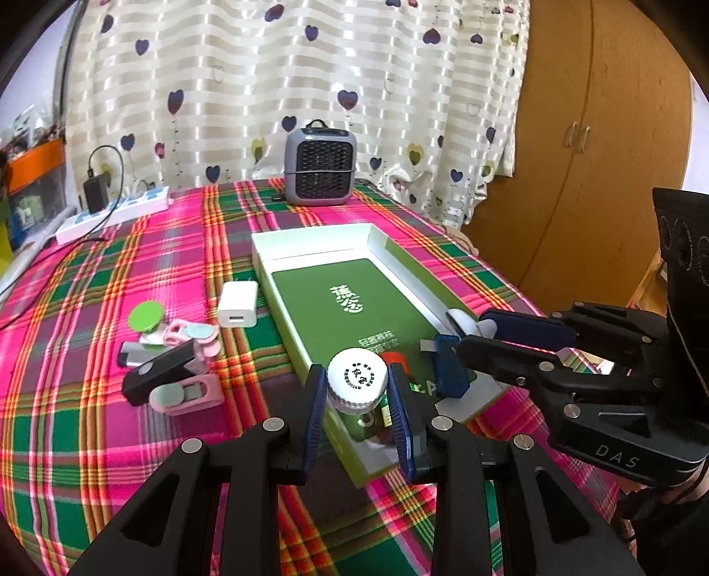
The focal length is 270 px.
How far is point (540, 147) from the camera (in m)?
0.676
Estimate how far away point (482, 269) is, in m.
0.353
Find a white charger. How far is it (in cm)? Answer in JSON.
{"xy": [237, 301], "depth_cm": 21.1}
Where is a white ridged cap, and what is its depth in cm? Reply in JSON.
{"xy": [358, 376], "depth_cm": 11.3}
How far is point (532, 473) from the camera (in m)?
0.049
